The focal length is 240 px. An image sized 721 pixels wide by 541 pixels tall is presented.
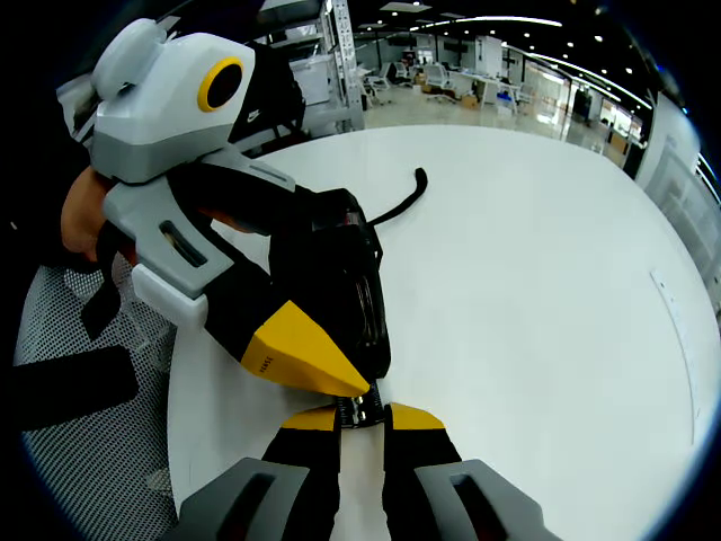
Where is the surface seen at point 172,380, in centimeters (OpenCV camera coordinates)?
(-16.7, 8.2, 14.7)

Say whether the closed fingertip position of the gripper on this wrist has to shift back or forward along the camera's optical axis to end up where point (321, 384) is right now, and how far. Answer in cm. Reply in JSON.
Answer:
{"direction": "back", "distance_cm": 3.9}

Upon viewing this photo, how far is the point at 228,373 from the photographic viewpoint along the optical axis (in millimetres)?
146

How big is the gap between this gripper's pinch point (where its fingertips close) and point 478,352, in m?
0.072

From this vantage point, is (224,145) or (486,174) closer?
(224,145)

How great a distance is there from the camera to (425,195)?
0.793 feet

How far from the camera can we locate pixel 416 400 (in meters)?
0.126

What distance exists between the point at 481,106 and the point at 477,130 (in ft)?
12.719

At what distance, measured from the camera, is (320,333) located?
8.9 cm

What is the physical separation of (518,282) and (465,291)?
0.159 ft

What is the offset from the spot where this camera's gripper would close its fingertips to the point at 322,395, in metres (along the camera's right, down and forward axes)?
(-0.030, 0.005, 0.010)

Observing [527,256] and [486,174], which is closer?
[527,256]

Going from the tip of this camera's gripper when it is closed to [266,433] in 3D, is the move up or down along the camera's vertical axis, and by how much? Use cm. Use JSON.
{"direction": "down", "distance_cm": 3.0}

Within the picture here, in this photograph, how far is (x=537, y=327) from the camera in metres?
0.137

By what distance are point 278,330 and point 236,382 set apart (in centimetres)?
10.4

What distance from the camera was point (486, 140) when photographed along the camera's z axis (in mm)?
350

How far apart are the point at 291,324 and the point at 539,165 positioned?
1.434ft

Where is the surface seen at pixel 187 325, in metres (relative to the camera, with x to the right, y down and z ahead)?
(-0.061, 0.013, 0.065)

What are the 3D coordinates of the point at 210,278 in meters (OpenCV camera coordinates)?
(-0.054, -0.003, 0.071)

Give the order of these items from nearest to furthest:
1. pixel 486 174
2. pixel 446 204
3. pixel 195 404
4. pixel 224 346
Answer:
pixel 224 346
pixel 195 404
pixel 446 204
pixel 486 174

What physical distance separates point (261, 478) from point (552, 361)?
173 mm

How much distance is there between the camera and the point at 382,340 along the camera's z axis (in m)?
0.113

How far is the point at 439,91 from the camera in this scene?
9.808 ft

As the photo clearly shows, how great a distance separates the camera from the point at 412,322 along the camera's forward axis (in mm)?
157

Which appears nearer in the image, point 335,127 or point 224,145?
point 224,145

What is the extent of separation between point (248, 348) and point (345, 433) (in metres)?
0.083

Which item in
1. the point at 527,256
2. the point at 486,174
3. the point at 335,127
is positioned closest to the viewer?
the point at 527,256
